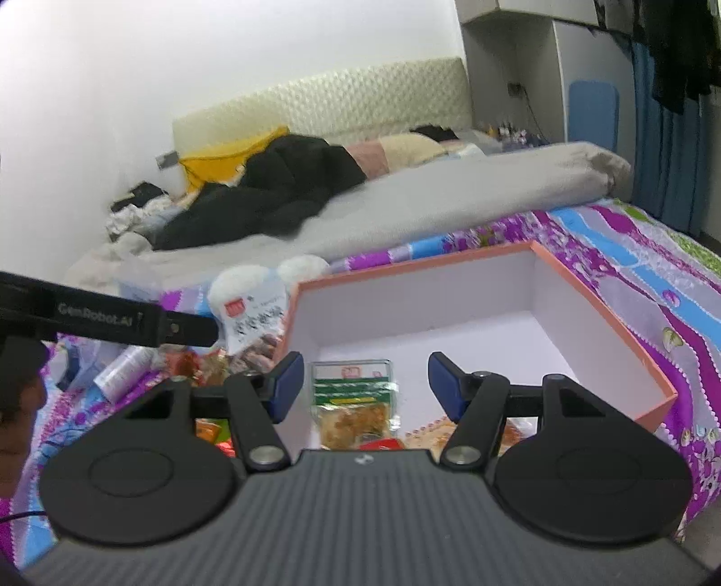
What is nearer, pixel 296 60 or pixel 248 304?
pixel 248 304

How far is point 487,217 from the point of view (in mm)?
696

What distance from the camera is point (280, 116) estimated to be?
171.8cm

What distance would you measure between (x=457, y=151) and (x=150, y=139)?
1.874m

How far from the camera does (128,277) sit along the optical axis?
51.9 cm

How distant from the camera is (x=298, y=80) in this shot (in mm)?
1655

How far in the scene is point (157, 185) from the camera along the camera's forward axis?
1.859 metres

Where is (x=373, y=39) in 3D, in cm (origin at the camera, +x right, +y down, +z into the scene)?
(4.4, -142.2, 162.6)

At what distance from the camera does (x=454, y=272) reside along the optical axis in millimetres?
443

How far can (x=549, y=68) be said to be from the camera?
4.663 feet

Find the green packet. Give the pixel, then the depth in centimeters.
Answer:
(352, 383), 39.1 centimeters

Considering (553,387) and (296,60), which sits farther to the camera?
(296,60)

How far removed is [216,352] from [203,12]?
2112 mm

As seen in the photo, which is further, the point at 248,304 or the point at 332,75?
the point at 332,75

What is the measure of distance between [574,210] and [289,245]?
0.715 metres

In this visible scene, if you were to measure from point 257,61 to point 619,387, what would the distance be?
214.2 centimetres

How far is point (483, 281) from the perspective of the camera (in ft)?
1.473

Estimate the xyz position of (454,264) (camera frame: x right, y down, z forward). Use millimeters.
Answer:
(118, -18, 438)
